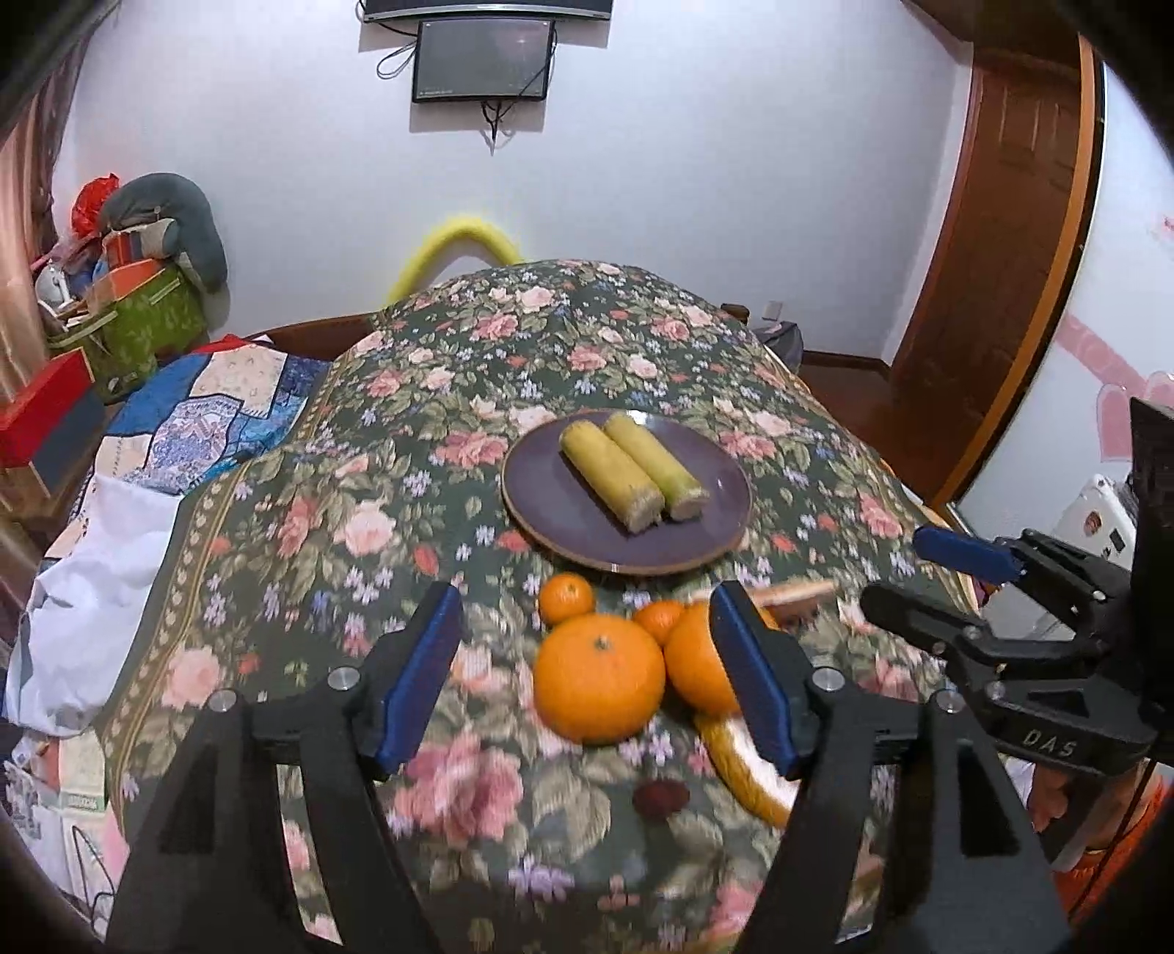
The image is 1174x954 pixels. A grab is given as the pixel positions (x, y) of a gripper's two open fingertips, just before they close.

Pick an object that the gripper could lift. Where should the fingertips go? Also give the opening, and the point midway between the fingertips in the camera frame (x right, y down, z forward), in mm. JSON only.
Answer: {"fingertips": [[660, 760], [664, 835]], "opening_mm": 42, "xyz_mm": [36, 156, 174]}

